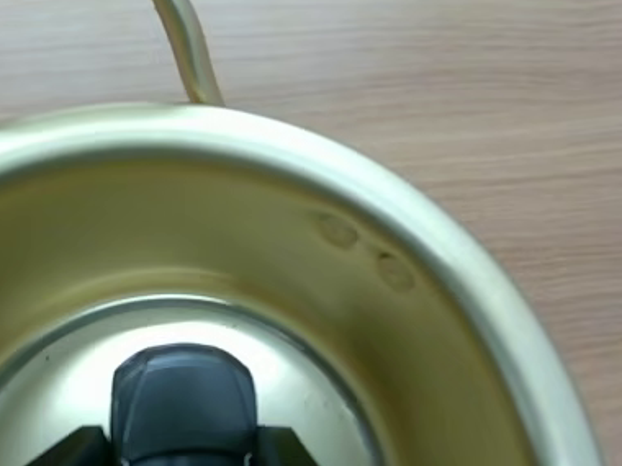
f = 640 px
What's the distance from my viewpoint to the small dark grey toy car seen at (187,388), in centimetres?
11.0 centimetres
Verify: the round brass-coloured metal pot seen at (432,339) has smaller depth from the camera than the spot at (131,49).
yes
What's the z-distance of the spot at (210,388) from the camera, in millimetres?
111 millimetres
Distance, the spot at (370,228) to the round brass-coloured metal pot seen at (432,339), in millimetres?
28 millimetres
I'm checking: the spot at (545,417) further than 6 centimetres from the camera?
yes
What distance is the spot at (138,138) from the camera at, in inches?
5.0 inches
